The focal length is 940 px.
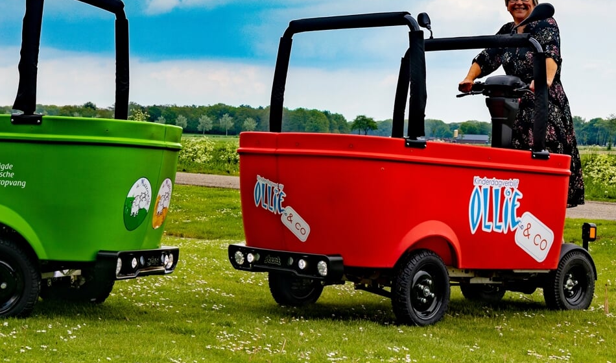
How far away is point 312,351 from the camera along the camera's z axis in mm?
6945

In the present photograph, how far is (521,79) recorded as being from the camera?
953cm

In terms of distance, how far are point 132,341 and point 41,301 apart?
1777mm

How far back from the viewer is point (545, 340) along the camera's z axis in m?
8.33

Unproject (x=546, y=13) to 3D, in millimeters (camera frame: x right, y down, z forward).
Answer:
(2163, -1536, 8698)

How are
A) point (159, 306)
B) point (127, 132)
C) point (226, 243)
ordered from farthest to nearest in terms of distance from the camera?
1. point (226, 243)
2. point (159, 306)
3. point (127, 132)

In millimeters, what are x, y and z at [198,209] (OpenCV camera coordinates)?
(-2339, 592, 19808)

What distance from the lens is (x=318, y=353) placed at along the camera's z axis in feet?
22.7

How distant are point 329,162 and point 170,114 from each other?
6.86 feet

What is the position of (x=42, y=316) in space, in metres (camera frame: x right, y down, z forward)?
(-2.16, 1.10, 7.53)

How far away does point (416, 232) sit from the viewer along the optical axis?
8175 millimetres

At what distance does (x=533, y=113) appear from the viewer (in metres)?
9.51

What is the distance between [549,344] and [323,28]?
3379 millimetres

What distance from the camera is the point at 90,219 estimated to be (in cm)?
720

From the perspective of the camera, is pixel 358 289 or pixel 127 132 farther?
pixel 358 289

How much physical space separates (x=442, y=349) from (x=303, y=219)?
1.59 metres

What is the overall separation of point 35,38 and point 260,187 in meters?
2.42

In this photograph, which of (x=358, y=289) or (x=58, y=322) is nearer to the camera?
(x=58, y=322)

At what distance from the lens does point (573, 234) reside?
17.7 m

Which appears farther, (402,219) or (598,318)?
(598,318)

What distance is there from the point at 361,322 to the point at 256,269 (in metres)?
1.03

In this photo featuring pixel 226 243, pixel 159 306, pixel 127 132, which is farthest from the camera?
pixel 226 243

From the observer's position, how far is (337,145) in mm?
7926
